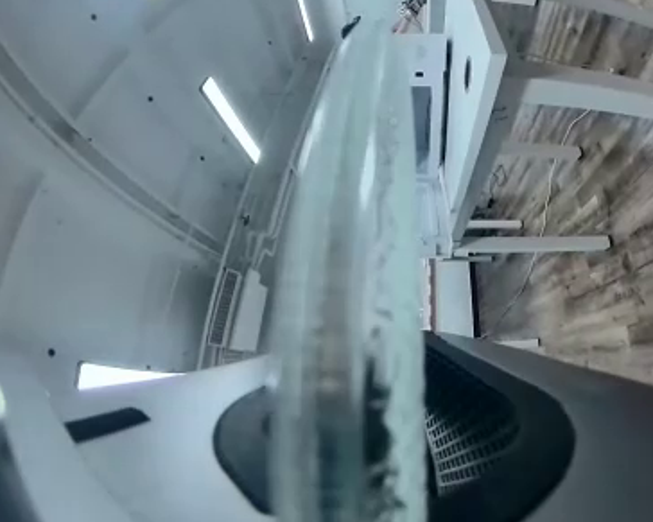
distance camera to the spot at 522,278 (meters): 1.624
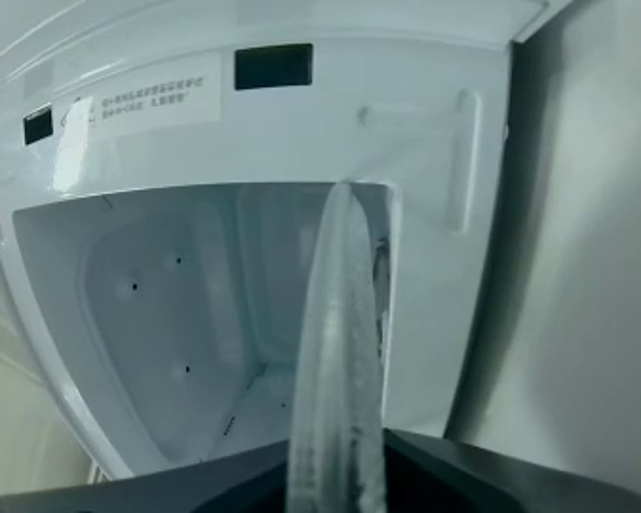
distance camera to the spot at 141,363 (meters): 0.207
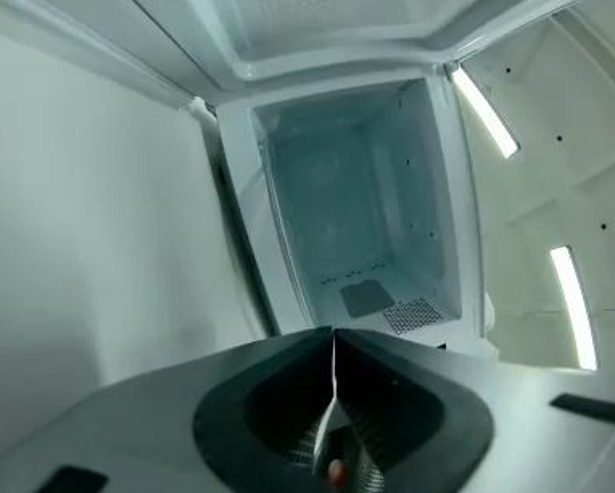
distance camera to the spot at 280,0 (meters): 0.077
